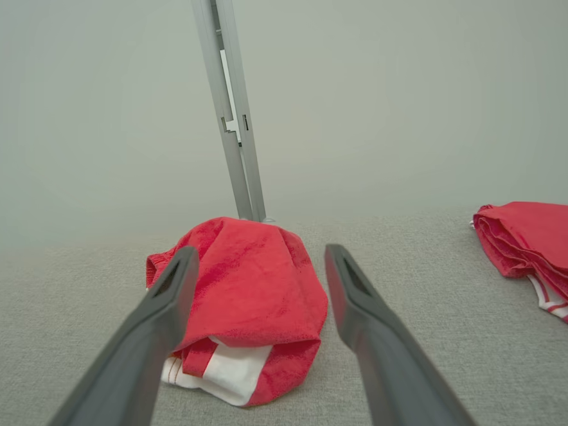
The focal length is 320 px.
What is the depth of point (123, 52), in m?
0.72
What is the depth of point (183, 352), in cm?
23.8
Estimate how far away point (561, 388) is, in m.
0.20
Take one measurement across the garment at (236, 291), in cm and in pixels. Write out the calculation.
Actual size ≈ 15.3 cm
Endpoints: (224, 217), (255, 404)
Apparent size = √((255 − 224)² + (404 − 217)²) = 190 px
